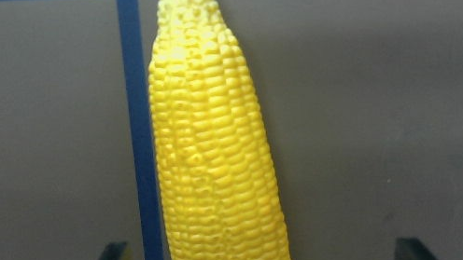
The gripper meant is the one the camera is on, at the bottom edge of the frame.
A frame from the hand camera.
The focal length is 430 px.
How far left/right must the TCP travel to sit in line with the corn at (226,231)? Best guess: 1.2 cm to the left.
